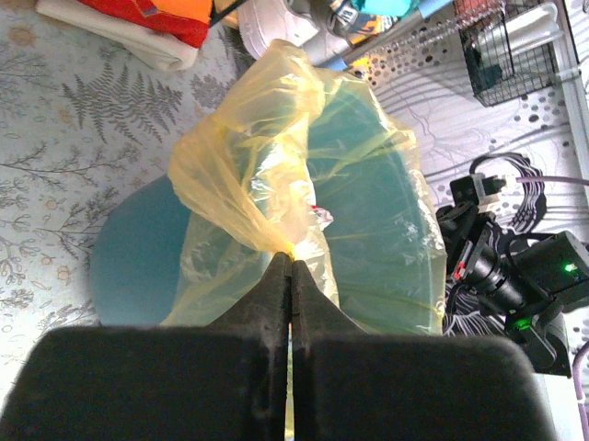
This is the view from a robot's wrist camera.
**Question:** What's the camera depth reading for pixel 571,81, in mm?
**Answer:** Roughly 658 millimetres

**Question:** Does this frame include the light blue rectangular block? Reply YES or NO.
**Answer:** NO

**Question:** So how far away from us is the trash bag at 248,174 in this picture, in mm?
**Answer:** Roughly 163 millimetres

